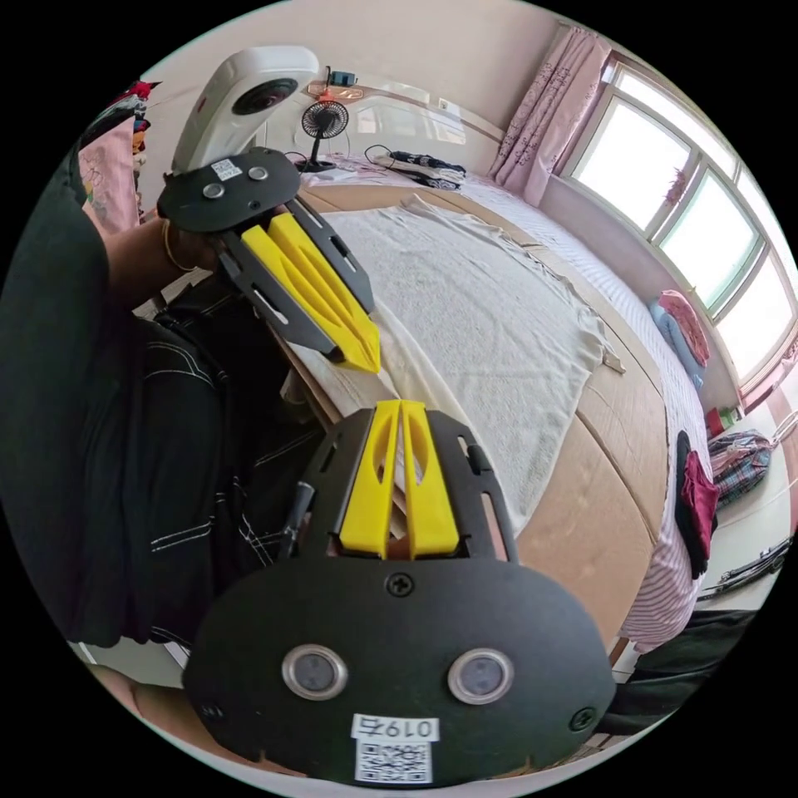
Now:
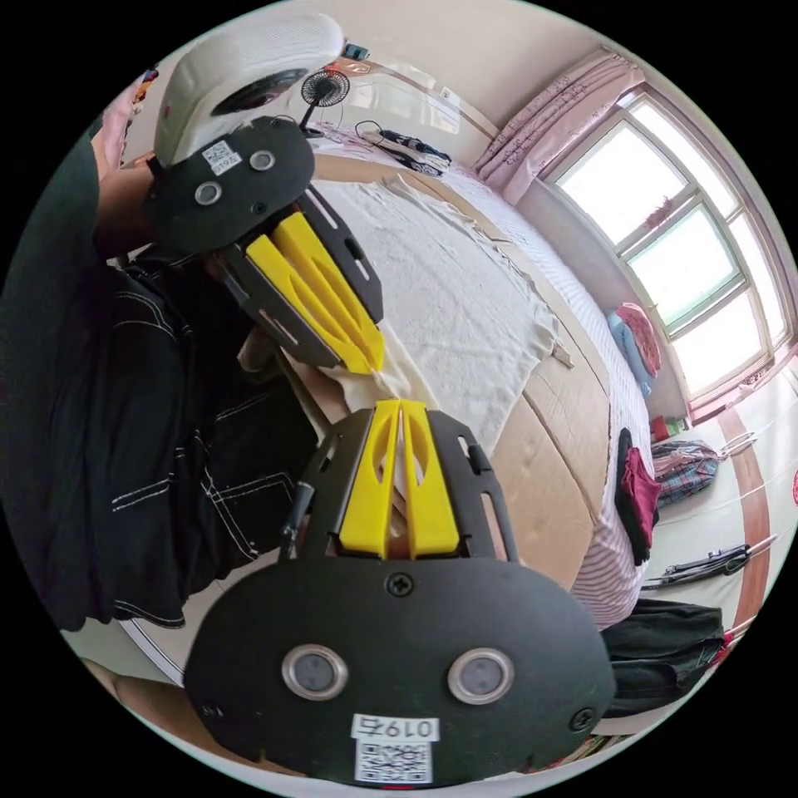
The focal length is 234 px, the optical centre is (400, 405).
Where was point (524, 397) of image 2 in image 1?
[577, 417]
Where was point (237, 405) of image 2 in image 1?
[275, 450]
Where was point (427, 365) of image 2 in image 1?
[471, 397]
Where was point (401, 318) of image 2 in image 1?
[438, 347]
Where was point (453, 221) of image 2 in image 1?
[479, 233]
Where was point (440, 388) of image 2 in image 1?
[487, 421]
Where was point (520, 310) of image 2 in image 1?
[563, 318]
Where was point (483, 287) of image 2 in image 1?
[521, 299]
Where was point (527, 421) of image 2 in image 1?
[582, 444]
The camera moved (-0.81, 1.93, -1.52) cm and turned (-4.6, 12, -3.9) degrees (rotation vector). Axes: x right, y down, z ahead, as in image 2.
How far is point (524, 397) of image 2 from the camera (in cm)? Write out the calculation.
In image 1: (577, 417)
Lens distortion: too large to triangulate
Depth by eye ≈ 34.1 cm
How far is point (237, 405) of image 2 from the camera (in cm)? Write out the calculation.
In image 1: (275, 450)
Lens distortion: too large to triangulate
Depth by eye ≈ 19.9 cm
